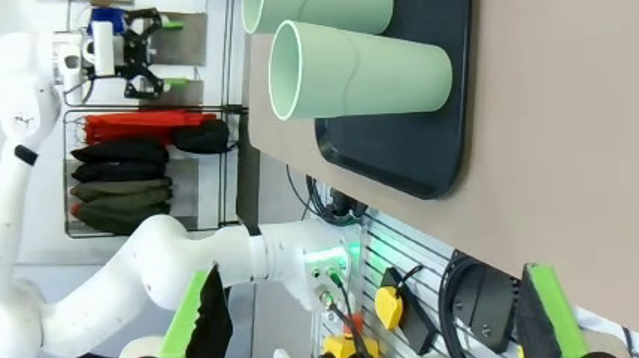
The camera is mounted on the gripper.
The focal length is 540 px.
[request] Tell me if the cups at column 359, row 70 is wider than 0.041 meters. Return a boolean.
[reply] True
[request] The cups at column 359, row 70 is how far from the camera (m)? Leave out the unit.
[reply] 0.457
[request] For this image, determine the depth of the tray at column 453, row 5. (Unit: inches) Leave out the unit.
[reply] 20.0
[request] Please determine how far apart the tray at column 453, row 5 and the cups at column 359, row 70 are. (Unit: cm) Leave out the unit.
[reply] 12.5
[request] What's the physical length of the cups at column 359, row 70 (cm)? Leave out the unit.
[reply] 17.4
